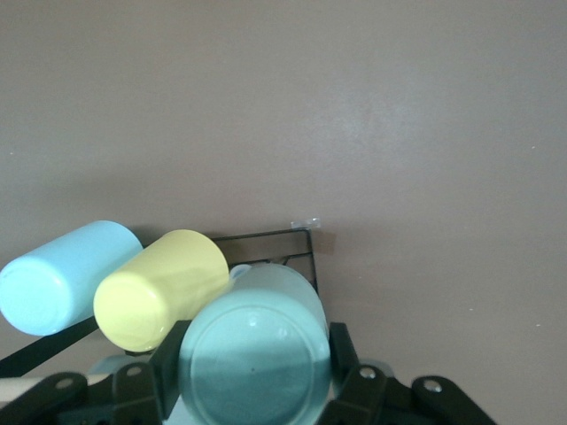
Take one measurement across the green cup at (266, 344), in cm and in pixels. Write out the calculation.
Real size: about 5.4 cm
Opposite edges: (182, 344), (329, 344)
Apparent size = 329 - 182 = 147 px
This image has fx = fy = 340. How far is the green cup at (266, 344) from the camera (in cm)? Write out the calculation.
Depth = focal length * real size / apparent size = 340 * 5.4 / 147 = 12.5 cm
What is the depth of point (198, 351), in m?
0.12
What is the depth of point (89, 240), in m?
0.27
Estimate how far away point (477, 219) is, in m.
0.35
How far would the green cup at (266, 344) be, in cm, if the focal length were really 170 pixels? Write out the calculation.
Depth = focal length * real size / apparent size = 170 * 5.4 / 147 = 6.2 cm
